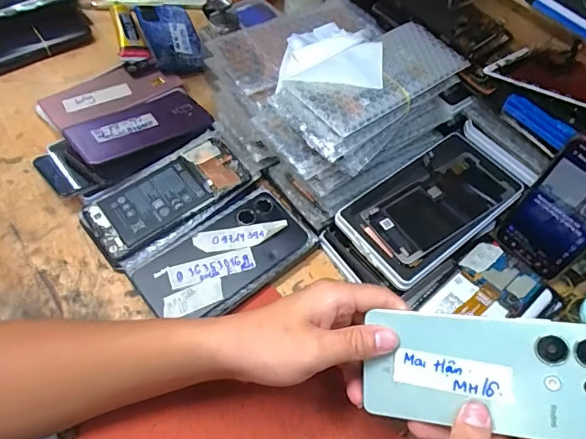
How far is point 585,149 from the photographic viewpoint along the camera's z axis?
37.3cm

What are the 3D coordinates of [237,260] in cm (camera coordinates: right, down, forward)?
(-5.2, 3.9, 42.7)

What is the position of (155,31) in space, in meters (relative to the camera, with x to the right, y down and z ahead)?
(-0.192, -0.264, 0.626)

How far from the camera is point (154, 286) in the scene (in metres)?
0.409

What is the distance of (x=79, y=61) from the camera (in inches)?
23.64

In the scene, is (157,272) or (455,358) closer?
(455,358)

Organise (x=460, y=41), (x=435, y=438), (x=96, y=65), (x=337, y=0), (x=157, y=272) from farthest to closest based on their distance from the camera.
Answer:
(x=96, y=65), (x=337, y=0), (x=460, y=41), (x=157, y=272), (x=435, y=438)

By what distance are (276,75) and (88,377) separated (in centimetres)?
30.8

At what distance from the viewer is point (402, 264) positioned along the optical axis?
1.329ft

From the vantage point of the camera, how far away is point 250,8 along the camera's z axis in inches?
25.57

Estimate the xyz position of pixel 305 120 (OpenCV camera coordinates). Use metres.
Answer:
(0.011, -0.088, 0.391)

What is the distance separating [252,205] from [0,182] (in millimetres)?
269

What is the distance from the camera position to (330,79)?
406 millimetres

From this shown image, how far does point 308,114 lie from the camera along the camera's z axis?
0.393 m

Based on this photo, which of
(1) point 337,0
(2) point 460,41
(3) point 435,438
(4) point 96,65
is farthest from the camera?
(4) point 96,65

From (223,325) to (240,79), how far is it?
0.236 meters

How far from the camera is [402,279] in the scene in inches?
15.61

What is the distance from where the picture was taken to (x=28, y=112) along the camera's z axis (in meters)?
0.536

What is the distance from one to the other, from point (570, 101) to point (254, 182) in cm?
31.1

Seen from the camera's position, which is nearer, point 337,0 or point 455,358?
point 455,358

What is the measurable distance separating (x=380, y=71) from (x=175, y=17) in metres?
0.404

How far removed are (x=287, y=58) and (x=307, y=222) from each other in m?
0.170

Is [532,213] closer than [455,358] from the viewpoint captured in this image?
No
